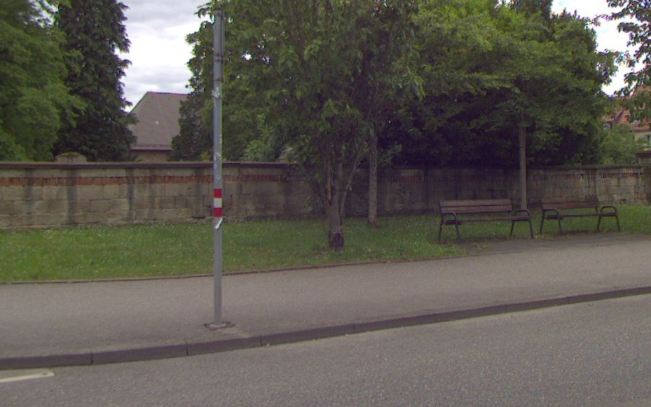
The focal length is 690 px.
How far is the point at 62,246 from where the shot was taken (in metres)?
11.1

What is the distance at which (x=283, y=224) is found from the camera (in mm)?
14643

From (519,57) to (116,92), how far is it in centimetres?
3947

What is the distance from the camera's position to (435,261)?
10496 mm

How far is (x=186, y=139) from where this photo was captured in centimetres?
7029

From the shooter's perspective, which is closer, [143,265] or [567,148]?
[143,265]

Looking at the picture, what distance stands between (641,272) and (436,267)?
2.86 meters

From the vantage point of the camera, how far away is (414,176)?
19277 mm

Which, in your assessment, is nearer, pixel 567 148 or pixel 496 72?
pixel 496 72

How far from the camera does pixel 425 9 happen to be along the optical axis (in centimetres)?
1221

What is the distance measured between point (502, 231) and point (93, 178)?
8541 millimetres

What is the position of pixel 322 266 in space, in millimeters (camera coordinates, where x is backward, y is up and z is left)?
(-9797, -848, 34)

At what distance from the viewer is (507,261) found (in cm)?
1052

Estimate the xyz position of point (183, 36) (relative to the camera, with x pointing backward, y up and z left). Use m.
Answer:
(-43.29, 10.15, 8.93)

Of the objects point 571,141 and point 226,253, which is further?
point 571,141

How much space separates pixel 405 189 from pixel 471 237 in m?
6.13

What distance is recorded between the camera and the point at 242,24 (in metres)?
10.3

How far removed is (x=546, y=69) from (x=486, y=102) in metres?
1.74

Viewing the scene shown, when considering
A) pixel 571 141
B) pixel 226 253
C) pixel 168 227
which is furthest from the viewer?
pixel 571 141

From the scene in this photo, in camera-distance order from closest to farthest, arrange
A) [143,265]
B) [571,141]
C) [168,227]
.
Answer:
[143,265] < [168,227] < [571,141]

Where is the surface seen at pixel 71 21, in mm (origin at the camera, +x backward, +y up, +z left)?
(-48175, 12297, 17757)

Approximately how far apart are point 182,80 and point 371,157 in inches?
2224

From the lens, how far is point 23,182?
13.9m
